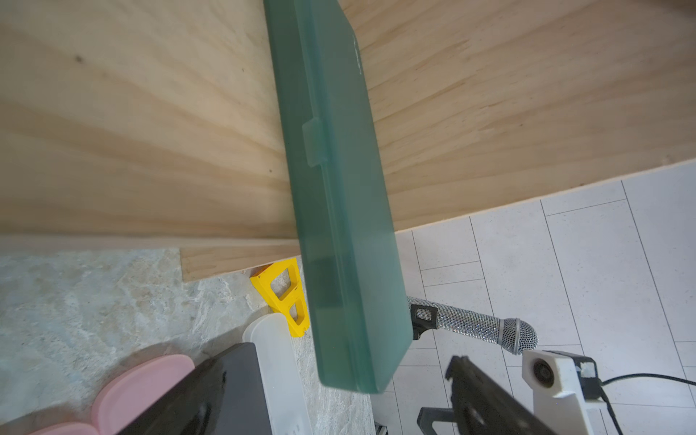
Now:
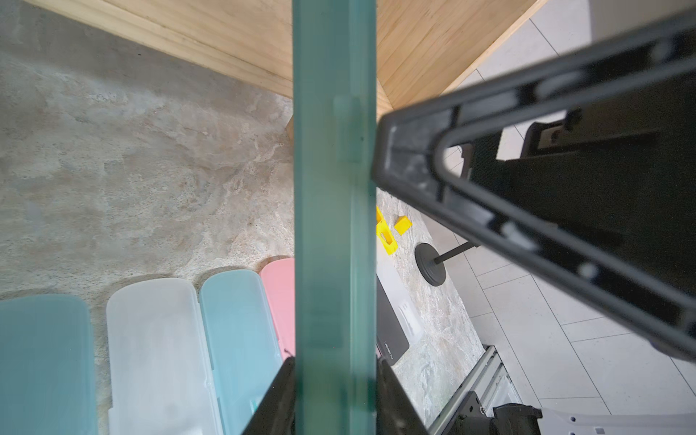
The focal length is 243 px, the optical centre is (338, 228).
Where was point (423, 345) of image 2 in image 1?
out of view
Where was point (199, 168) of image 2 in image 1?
out of view
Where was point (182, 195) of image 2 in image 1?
out of view
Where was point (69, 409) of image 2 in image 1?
out of view
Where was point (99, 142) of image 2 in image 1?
out of view
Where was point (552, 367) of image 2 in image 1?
out of view
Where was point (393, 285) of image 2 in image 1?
[287, 394]
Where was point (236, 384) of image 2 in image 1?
out of view
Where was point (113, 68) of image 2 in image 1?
out of view
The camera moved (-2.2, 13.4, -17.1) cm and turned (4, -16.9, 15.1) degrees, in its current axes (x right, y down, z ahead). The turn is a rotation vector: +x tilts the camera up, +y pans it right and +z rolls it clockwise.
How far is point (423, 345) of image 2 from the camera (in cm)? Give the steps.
Same point in image 1: out of view, so can't triangulate
Depth: about 49.0 cm
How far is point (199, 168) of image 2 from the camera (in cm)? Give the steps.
Same point in image 1: out of view, so can't triangulate
Depth: about 34.8 cm
